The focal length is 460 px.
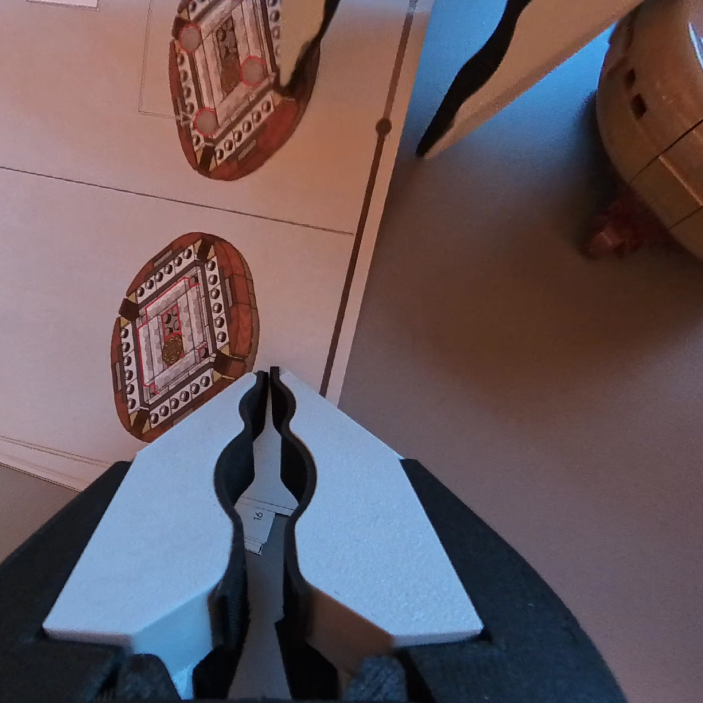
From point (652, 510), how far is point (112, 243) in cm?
19.7

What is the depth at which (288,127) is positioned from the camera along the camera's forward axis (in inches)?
6.78

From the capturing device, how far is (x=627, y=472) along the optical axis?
0.157 meters

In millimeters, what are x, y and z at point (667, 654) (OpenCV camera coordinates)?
(92, 92, 144)

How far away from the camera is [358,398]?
0.155m

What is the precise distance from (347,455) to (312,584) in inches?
1.32

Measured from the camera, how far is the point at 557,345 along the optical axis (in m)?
0.166

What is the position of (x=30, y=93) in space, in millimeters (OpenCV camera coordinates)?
(-119, -93, 165)

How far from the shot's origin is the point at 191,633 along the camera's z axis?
60mm

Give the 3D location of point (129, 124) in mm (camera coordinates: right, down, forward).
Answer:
(-82, -80, 167)

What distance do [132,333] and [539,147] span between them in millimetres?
153

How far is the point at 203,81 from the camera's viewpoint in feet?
0.560

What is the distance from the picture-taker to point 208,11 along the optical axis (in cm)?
17.2

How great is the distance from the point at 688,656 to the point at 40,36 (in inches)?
11.58

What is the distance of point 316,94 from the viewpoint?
17.5 cm

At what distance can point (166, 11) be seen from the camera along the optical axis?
172 millimetres
